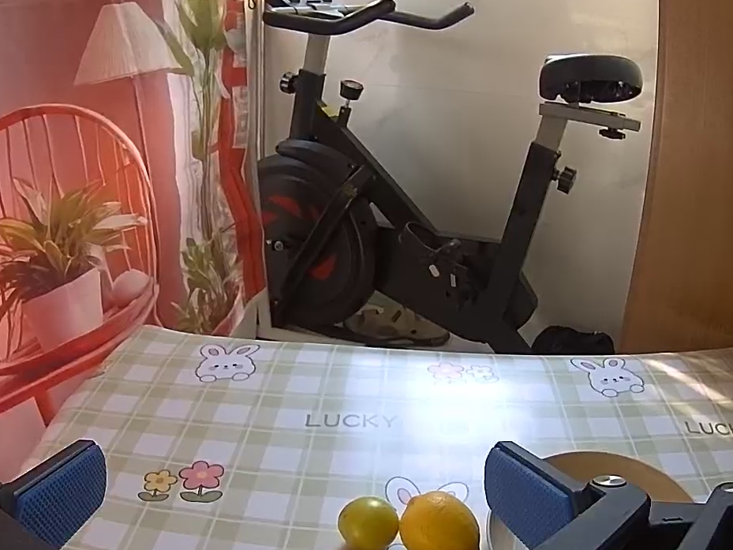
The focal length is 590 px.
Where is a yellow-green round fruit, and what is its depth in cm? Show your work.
Location: (368, 520)
Endpoints: (347, 544), (388, 503)
Size in the image = √((388 - 347)² + (544 - 503)²) = 58 px
Real size ≈ 4.4 cm
Distance = focal length × real size / size in the image = 590 × 4.4 / 58 = 44.8 cm
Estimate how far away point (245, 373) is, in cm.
68.0
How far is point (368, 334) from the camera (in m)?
1.59
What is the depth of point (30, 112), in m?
0.69
